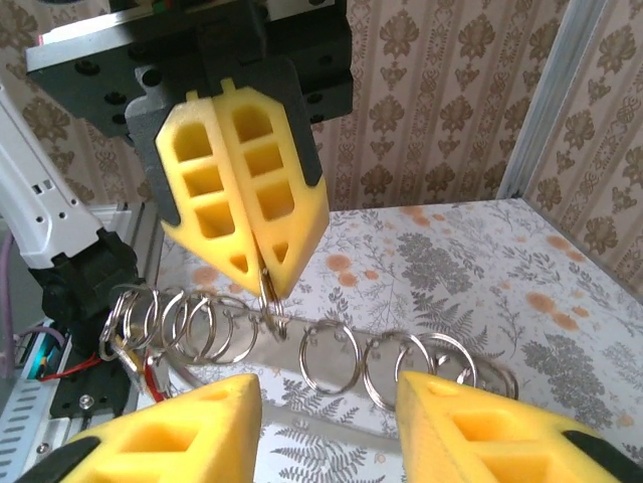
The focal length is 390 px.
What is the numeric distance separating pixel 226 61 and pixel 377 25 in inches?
23.60

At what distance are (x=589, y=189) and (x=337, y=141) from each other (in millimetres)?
470

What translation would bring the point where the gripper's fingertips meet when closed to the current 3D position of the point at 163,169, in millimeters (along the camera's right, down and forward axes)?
(-49, -57, 22)

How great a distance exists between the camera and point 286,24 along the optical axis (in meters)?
0.136

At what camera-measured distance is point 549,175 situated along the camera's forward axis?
0.798 m

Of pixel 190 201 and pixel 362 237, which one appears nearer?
pixel 190 201

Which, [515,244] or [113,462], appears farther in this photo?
[515,244]

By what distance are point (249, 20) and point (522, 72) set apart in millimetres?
772

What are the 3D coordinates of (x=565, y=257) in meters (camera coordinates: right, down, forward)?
(0.413, 0.027, 0.667)

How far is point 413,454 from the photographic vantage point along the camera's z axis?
8.1 cm

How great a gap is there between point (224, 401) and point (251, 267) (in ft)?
0.157

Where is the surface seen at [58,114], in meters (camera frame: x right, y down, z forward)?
(-0.412, -0.197, 0.602)

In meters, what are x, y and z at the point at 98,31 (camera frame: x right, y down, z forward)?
(-0.067, -0.062, 0.115)

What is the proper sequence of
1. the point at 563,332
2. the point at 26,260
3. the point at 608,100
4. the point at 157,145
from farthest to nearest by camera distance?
the point at 608,100, the point at 563,332, the point at 26,260, the point at 157,145

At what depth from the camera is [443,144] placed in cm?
78.8

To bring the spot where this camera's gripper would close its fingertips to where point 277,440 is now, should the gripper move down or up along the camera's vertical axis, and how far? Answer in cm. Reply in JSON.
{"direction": "down", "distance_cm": 16.6}

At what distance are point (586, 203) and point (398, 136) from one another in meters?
0.369

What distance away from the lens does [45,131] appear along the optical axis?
61.3 centimetres

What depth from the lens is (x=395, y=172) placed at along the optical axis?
80.4 cm

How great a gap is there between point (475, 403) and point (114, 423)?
0.066 meters

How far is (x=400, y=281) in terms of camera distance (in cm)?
59.4

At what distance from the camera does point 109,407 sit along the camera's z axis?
40.6 cm

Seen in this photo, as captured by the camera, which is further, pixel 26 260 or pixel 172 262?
pixel 172 262

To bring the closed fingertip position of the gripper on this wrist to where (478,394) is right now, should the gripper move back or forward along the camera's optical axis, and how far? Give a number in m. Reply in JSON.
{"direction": "back", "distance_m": 0.017}

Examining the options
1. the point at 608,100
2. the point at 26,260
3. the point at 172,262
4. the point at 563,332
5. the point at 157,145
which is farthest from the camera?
the point at 608,100

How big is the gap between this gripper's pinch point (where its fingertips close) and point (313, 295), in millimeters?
470

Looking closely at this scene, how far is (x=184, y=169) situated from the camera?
4.52 inches
